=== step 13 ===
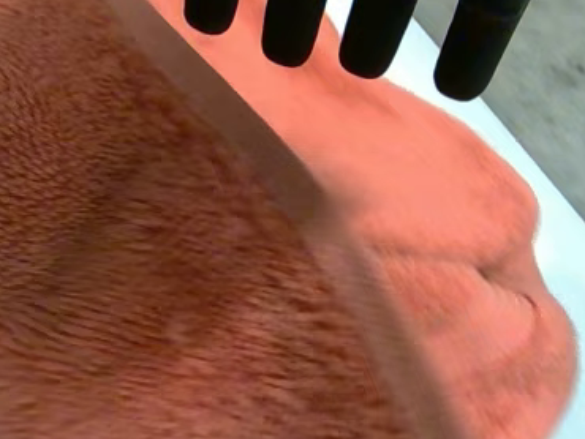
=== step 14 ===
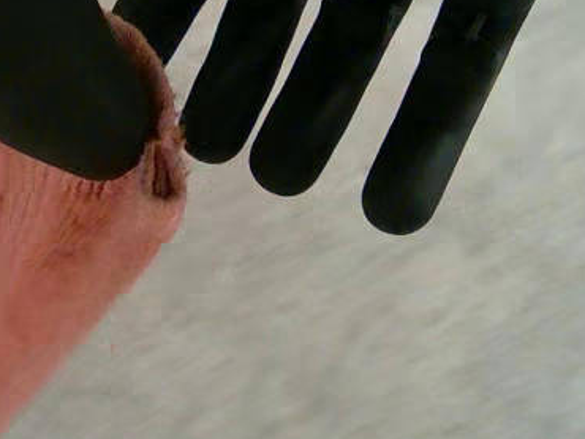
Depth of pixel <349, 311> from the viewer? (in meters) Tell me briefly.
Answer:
Depth: 0.565 meters.
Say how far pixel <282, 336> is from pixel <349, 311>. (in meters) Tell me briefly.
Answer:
Just about 0.064 meters.
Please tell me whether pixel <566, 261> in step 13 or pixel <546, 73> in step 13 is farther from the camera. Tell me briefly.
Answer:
Pixel <546, 73> in step 13 lies farther out.
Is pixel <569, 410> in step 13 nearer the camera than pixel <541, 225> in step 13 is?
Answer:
yes
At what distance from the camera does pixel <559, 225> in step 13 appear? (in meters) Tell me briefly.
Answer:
I'd say 0.521 meters.
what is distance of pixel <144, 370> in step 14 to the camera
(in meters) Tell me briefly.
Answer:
Depth: 0.535 meters.
